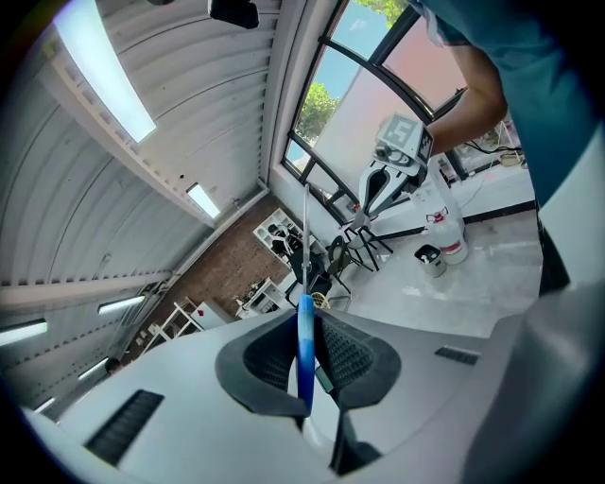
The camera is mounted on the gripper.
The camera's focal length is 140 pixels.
> Estimate the camera's range to the point at 275,171. Use centimeters.
428 centimetres.
> Report the point-to-point distance between the point at 352,263 and the point at 275,171. Use centimeters.
358 centimetres.
> By how much does the camera's distance to the point at 267,158 exceed its distance to the point at 372,293? Use centimeters.
159 centimetres.
> What is the direct line distance between the point at 372,293 and the point at 195,226? Use centimeters.
484 centimetres.
